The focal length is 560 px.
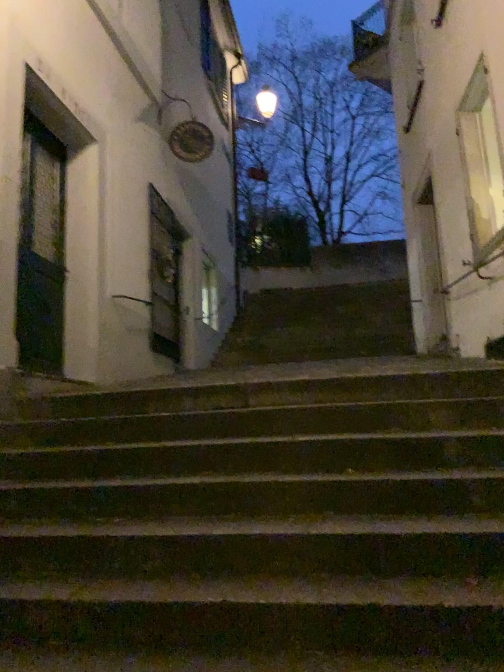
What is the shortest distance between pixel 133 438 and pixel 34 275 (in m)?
2.33

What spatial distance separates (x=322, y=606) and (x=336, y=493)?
635 mm

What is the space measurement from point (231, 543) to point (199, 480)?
52 cm

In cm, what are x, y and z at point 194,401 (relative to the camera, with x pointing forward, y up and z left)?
(341, -44, 35)

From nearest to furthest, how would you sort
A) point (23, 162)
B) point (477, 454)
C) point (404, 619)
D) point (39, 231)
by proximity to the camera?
1. point (404, 619)
2. point (477, 454)
3. point (23, 162)
4. point (39, 231)

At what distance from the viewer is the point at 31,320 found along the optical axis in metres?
4.74

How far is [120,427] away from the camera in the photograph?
3.22 metres

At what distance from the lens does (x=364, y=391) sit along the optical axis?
3.32 m

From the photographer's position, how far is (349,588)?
1928 millimetres

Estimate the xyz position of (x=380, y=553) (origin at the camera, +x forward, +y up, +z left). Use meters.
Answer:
(2.11, -0.85, -0.49)

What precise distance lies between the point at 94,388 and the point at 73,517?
1319 mm

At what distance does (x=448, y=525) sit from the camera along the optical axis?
2.13 meters

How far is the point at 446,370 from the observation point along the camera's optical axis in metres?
3.32

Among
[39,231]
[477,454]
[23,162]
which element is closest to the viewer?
[477,454]

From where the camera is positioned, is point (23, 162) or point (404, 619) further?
point (23, 162)

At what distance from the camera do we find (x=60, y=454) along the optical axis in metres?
3.06

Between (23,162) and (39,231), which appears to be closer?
(23,162)

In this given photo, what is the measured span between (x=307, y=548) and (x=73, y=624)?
897 millimetres

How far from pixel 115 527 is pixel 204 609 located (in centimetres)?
62

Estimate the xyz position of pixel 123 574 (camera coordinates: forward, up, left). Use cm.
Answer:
(217, -96, 50)

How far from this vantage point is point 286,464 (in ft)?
9.02

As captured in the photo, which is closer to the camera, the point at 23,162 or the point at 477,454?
the point at 477,454

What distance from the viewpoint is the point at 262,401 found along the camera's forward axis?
3336 mm
